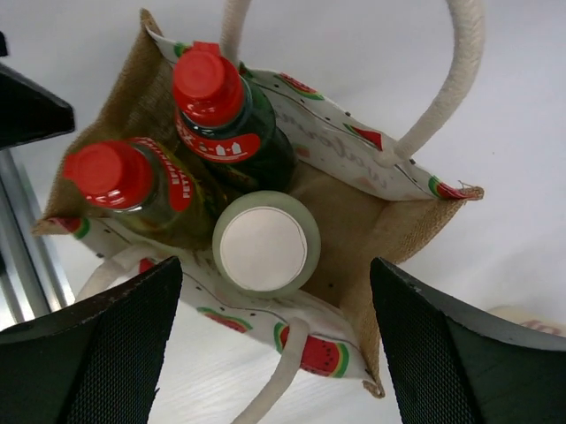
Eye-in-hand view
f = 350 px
Operator: Does the bag at 376,205 appear on the left or right relative to the tool tip?
Robot: Going by the photo, right.
Operator: Looking down the gripper's axis, how far ahead of the tips is the bag at 376,205? [centimeters]
Robot: 14.2 centimeters more.
